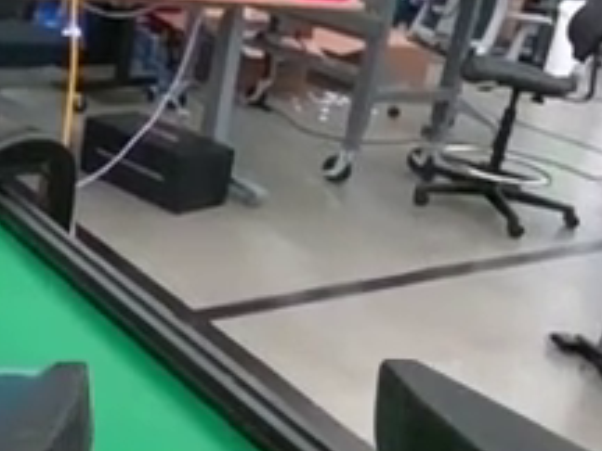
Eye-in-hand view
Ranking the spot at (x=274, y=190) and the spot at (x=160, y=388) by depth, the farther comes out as the spot at (x=274, y=190).
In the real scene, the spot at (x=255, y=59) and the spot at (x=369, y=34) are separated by 0.76 metres, point to point.
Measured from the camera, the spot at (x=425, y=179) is 3.59 metres away.
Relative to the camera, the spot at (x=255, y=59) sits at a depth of 3.87 metres.
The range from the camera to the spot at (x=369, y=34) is 3.24 metres.
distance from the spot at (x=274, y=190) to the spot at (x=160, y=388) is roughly 2.80 metres
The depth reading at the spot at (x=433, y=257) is 2.99 metres.
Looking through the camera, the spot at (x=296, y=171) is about 3.49 metres away.
